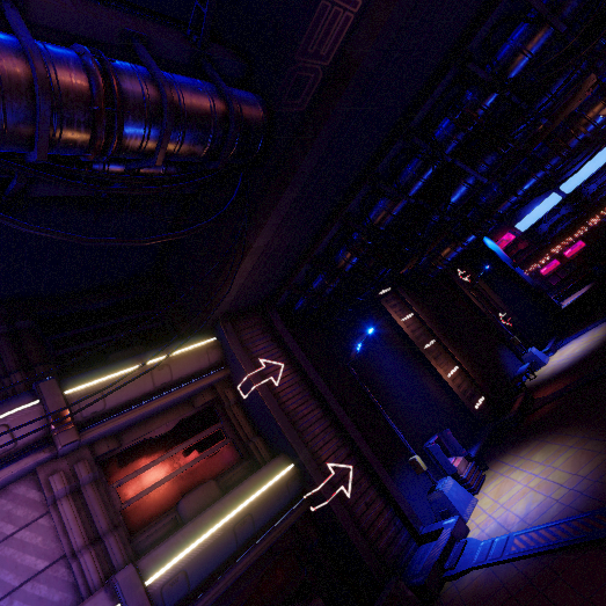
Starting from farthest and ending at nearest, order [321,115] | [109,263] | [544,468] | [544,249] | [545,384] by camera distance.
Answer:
[544,249], [545,384], [109,263], [544,468], [321,115]

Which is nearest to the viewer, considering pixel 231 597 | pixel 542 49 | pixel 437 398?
pixel 542 49

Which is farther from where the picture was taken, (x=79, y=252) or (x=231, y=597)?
(x=79, y=252)

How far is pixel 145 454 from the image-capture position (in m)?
10.8

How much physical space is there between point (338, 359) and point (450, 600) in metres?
7.88

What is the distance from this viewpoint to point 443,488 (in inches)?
468

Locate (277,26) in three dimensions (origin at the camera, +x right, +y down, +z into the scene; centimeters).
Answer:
(-58, -629, 797)

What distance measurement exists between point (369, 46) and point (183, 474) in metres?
11.5

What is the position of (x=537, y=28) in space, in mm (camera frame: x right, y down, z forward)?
(5257, -6178, 7819)

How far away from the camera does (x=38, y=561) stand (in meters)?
8.47

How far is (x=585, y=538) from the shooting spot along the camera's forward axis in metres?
7.36

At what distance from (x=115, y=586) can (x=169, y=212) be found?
9.56 m

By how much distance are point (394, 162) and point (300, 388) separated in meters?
7.94

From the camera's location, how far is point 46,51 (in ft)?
17.9

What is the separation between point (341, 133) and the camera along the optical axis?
26.7ft

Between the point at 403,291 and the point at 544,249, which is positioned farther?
the point at 544,249

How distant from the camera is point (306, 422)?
1231 centimetres

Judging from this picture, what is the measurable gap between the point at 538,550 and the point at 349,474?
5.23m

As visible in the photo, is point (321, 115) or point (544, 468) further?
point (544, 468)

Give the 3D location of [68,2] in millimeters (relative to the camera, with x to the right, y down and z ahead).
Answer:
(-4033, -5183, 6085)

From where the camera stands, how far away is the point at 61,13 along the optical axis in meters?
5.95

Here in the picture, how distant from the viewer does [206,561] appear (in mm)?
9031

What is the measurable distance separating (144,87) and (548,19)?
8.51 m
